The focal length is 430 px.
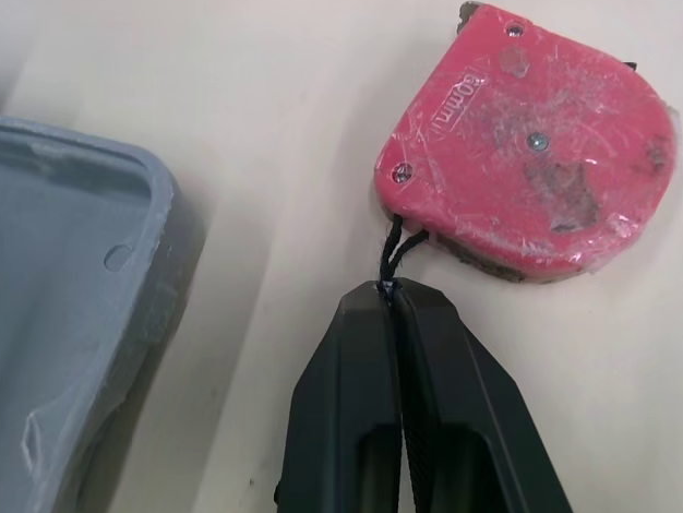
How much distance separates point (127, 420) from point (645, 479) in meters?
0.116

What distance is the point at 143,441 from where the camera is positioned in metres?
0.097

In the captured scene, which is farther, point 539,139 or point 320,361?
point 539,139

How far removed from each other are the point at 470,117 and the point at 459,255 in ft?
0.108

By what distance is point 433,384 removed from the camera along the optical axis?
0.062m

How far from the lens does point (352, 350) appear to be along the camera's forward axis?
6.6cm

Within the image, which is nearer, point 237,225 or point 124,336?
point 124,336

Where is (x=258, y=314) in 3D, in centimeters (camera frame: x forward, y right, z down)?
(10.4, -2.0, 1.4)

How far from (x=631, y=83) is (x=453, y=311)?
71 mm

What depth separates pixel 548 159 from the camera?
0.308 ft

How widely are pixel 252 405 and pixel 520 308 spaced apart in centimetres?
6.8

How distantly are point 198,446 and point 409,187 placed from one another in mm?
74

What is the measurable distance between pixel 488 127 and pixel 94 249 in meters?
0.106

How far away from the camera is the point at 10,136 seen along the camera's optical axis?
0.111 m

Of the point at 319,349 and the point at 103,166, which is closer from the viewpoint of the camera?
the point at 319,349

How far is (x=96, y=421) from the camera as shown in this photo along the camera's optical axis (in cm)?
8.2

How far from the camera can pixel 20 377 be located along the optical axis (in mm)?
108

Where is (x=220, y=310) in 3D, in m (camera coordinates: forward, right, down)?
(0.105, -0.030, 0.013)

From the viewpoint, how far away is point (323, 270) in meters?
0.108

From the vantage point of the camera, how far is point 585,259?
88mm

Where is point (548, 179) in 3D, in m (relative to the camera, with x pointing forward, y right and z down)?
(0.093, 0.045, -0.017)
